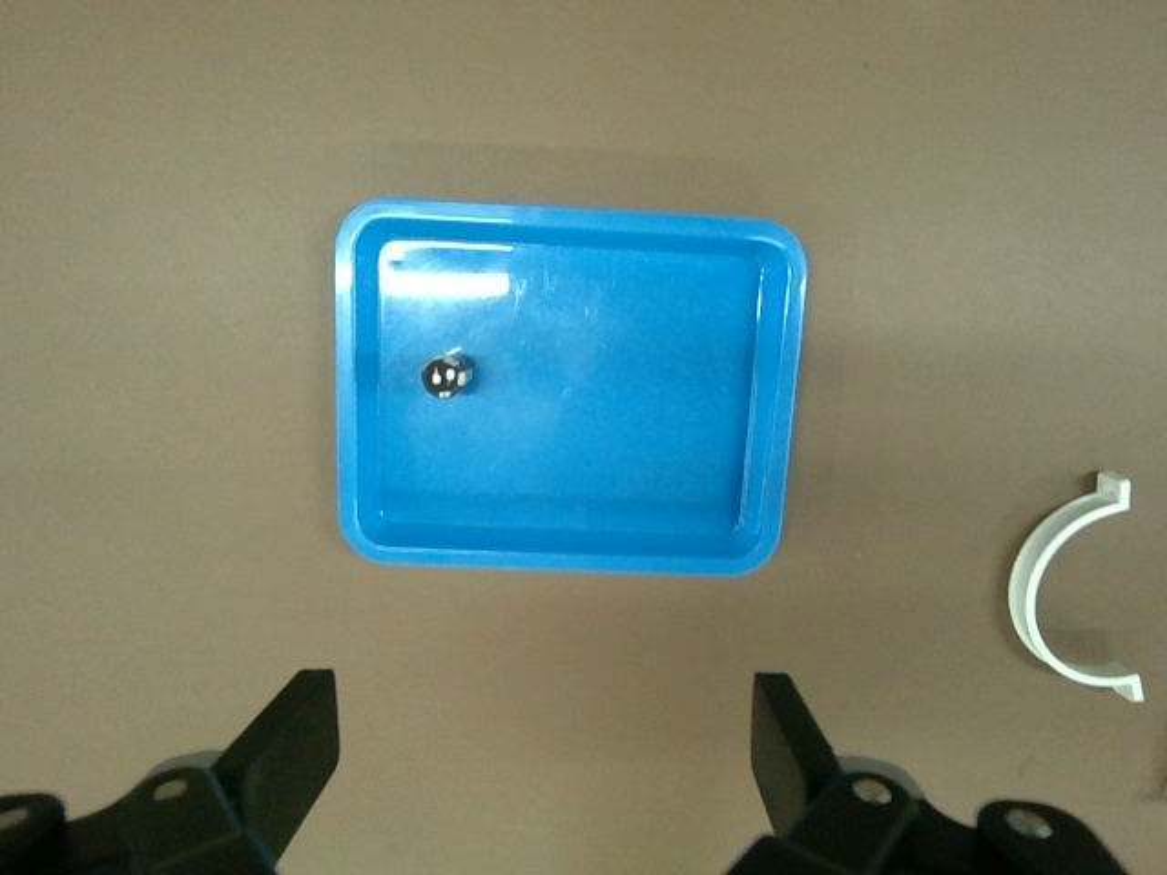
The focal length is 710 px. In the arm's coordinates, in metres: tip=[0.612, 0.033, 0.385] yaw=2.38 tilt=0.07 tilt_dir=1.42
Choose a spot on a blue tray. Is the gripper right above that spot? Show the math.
Blue tray: at (606, 432)
Spot straight below the gripper: (554, 451)
Offset right in the picture ≈ 0.040 m
Offset up in the picture ≈ 0.015 m
Picture right, in the arm's axes = (cos(yaw), sin(yaw)) = (cos(2.38), sin(2.38)) = (-0.724, 0.690)
Picture up, in the arm's axes = (-sin(yaw), cos(yaw)) = (-0.690, -0.724)
Move = offset right · picture right + offset up · picture up = 0.040 · (-0.724, 0.690) + 0.015 · (-0.690, -0.724) = (-0.039, 0.017) m
Goal = tip + move = (0.612, 0.033) + (-0.039, 0.017) = (0.573, 0.050) m
Length of the move = √((-0.039)² + 0.017²) = 0.043 m
Lined up (within 0.02 m)? 0.043 ≥ 0.02, so no
